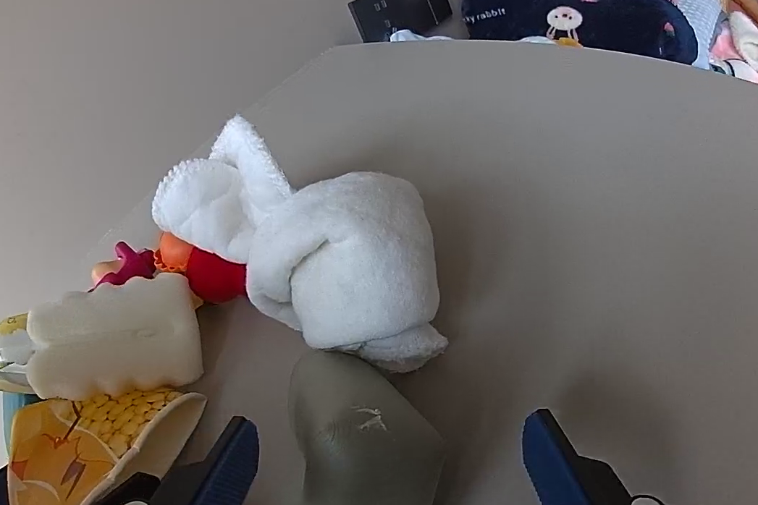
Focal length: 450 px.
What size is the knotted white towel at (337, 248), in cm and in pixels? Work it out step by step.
Physical size ≈ 5.7 cm
Opposite edges: (328, 179), (352, 353)
Size in the image = sqrt((352 - 328)^2 + (353 - 179)^2) = 176 px
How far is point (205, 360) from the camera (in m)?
0.195
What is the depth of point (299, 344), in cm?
18.2
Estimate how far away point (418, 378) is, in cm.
15.5
